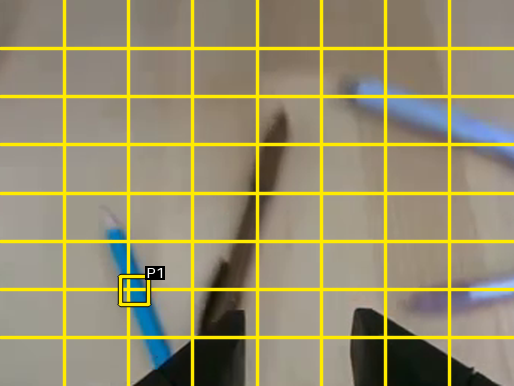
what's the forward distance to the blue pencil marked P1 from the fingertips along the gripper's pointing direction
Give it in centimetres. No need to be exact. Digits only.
9
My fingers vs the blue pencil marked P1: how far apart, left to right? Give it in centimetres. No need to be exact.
left by 6
